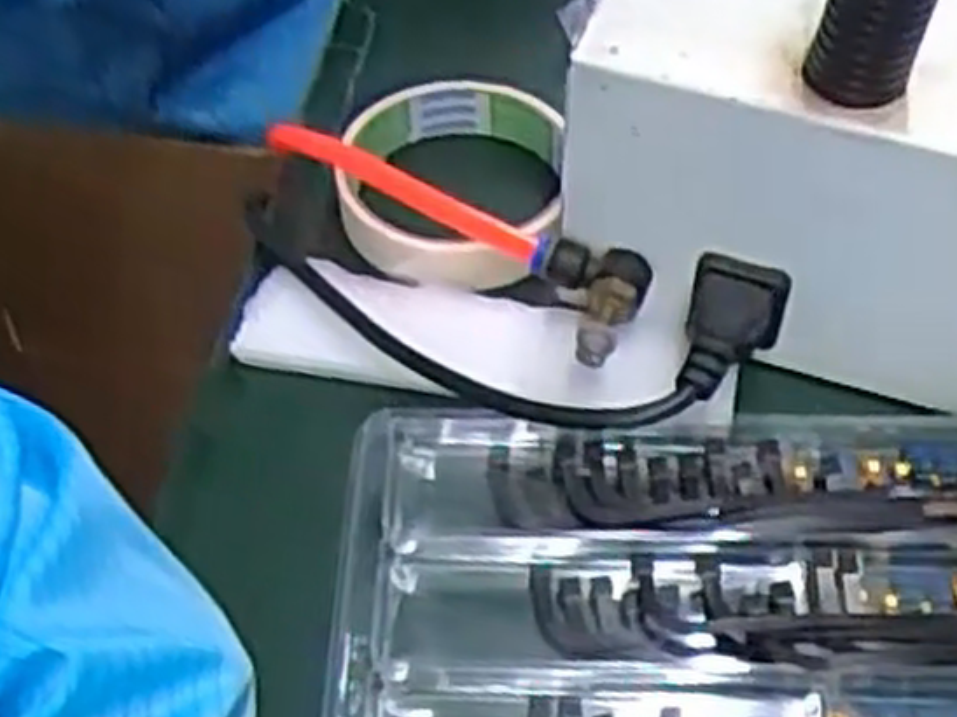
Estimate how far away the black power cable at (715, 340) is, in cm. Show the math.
Endpoints: (265, 261), (788, 301)
True span ≈ 16.5 cm
Apparent span = sqrt((788 - 265)^2 + (301 - 261)^2) = 525 px
Focal length ≈ 1360 px
Distance from the camera = focal length * true span / apparent span = 1360 * 16.5 / 525 = 42.7 cm
